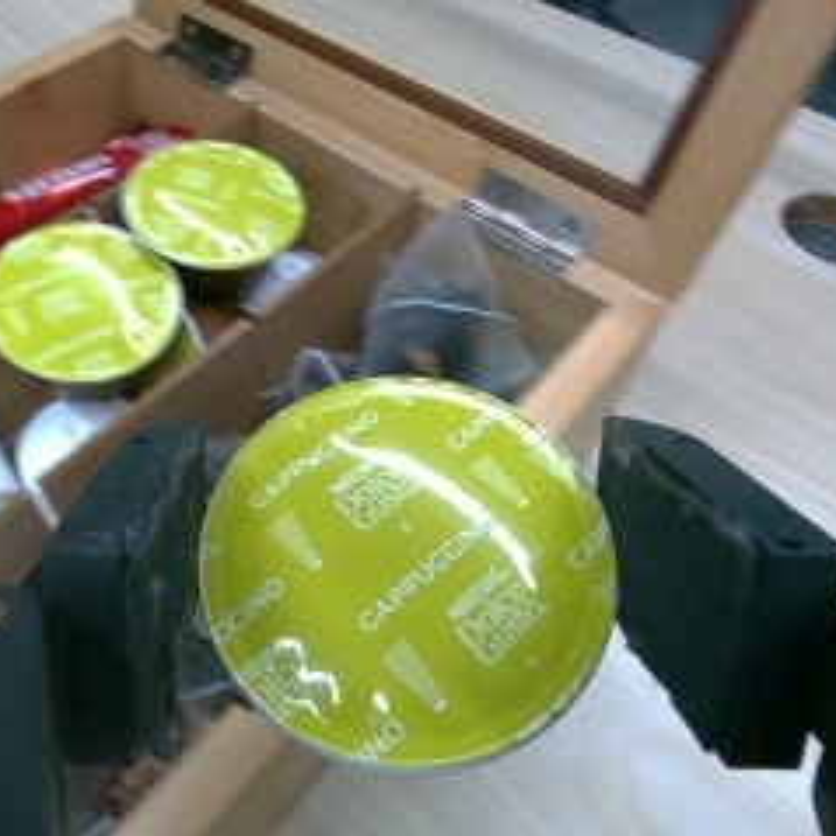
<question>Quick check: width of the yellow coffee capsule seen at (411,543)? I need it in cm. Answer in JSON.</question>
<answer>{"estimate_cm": 4.8}</answer>
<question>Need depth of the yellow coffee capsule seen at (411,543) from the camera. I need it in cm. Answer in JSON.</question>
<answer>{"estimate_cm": 8.7}</answer>
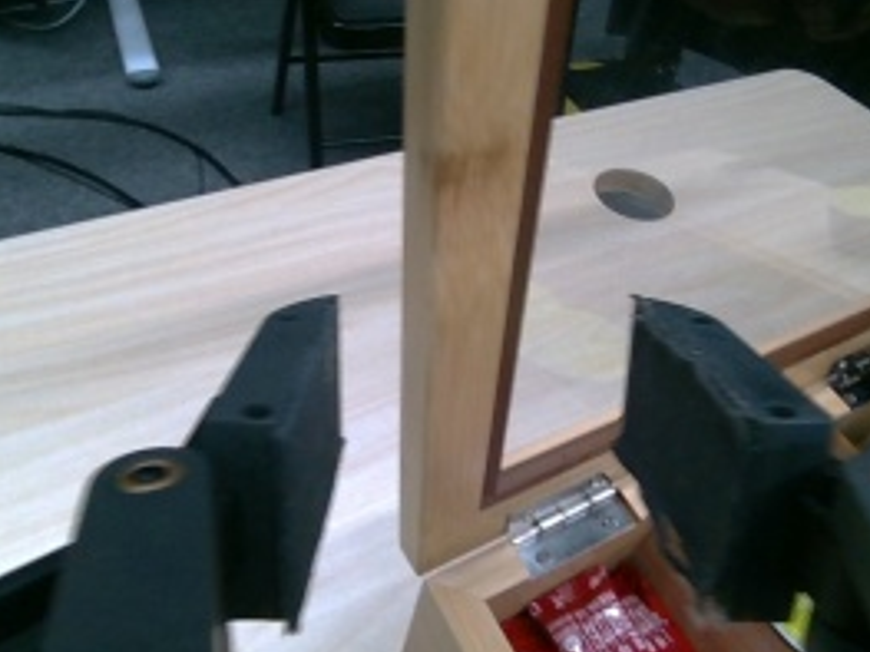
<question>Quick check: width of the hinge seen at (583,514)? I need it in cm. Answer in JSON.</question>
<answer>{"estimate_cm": 1.7}</answer>
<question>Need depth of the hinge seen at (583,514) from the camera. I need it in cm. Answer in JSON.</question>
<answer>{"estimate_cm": 20.8}</answer>
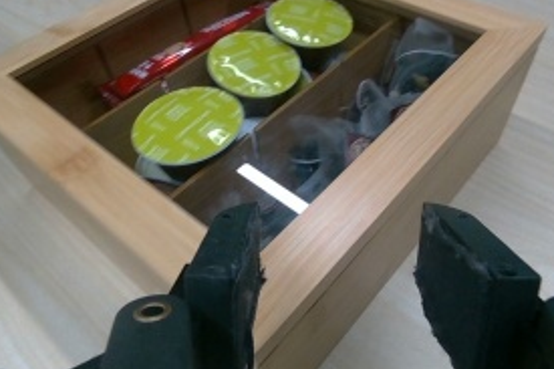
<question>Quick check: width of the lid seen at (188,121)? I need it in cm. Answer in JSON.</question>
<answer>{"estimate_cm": 5.1}</answer>
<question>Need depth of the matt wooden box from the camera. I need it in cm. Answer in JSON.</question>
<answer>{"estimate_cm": 15.5}</answer>
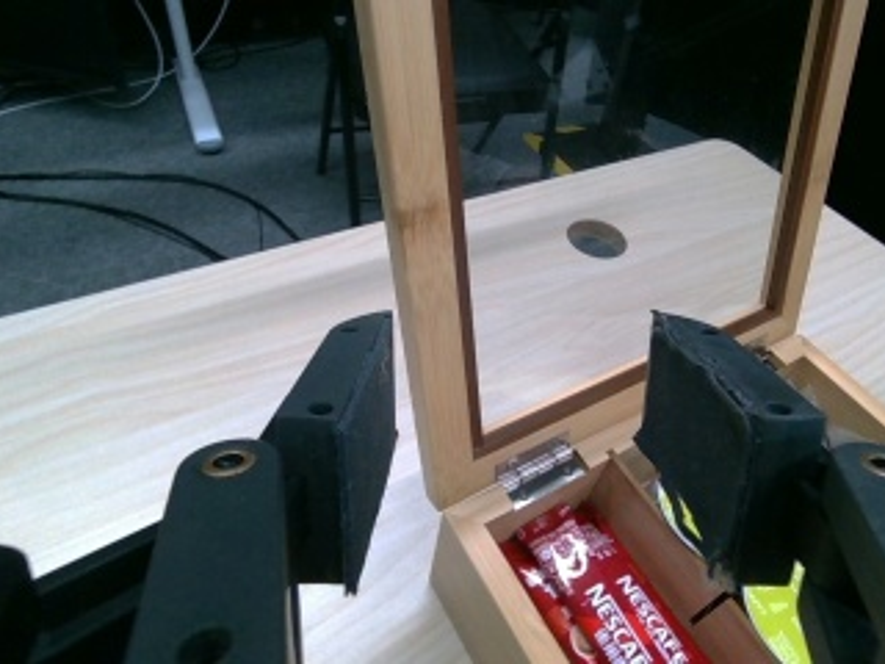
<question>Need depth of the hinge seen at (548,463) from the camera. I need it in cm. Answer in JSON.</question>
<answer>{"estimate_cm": 25.7}</answer>
